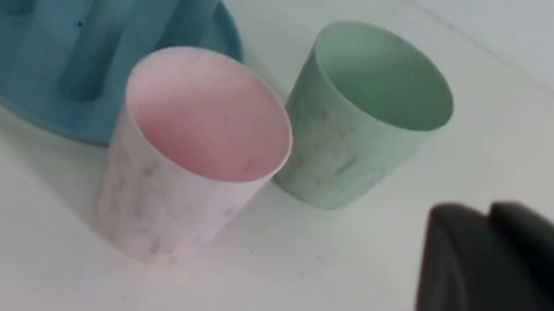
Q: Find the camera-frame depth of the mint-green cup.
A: ~46.1 cm
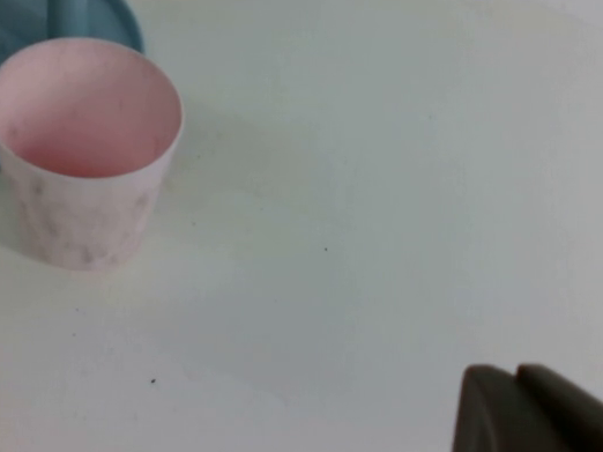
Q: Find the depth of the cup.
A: ~32.7 cm
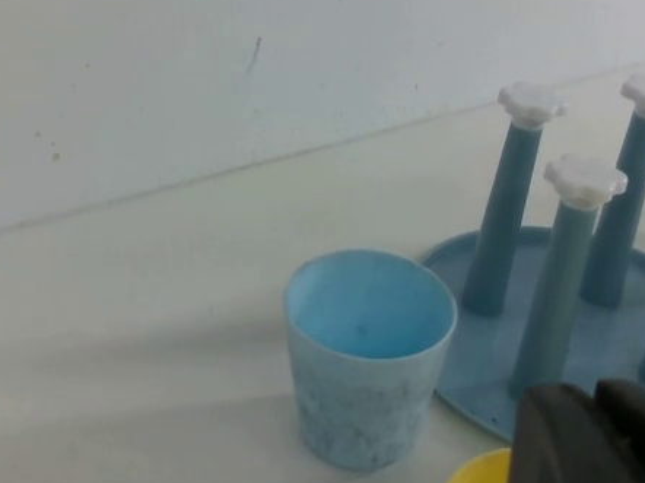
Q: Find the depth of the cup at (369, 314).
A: ~45.3 cm
